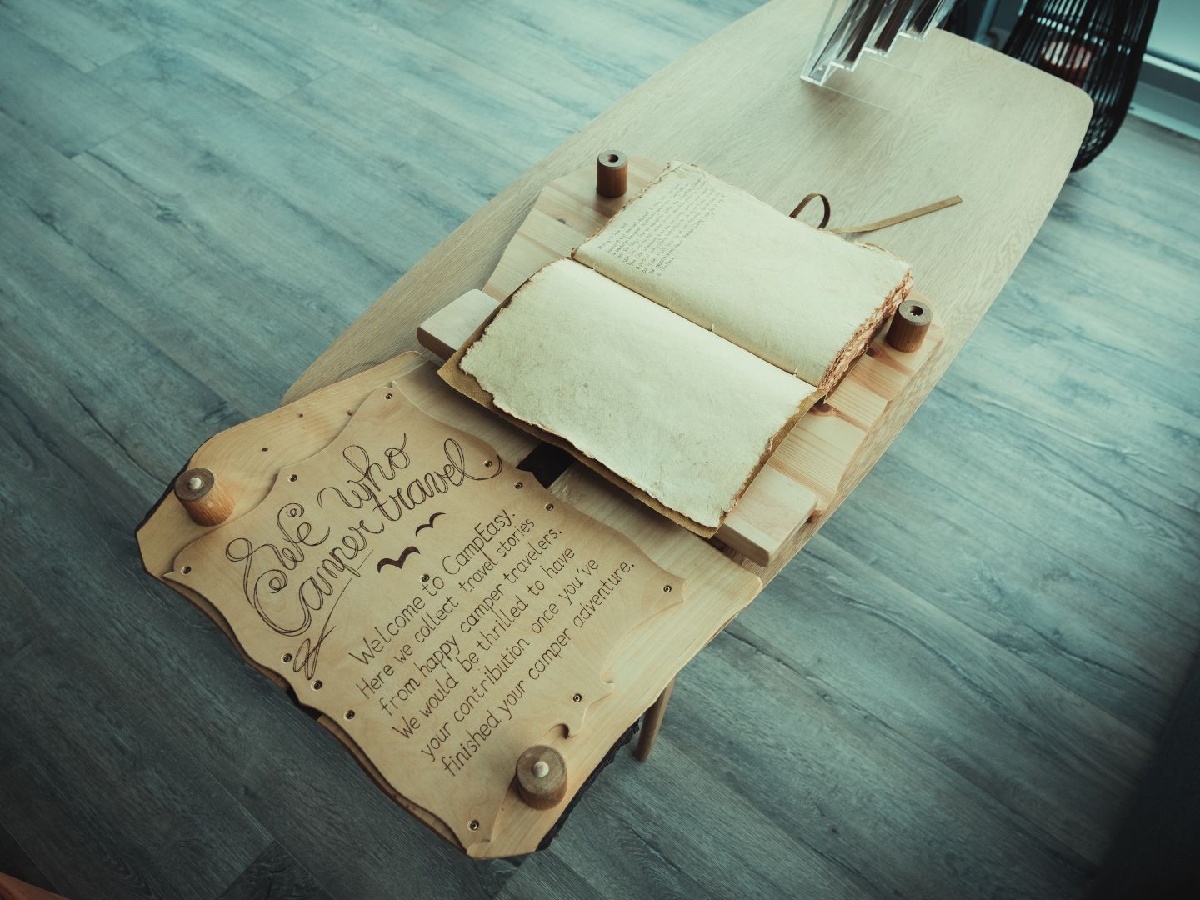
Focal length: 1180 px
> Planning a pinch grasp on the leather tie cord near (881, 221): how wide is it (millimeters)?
The leather tie cord near (881, 221): about 9 mm.
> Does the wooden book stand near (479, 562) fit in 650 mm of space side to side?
yes
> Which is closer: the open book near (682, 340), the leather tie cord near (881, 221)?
The open book sits closer.
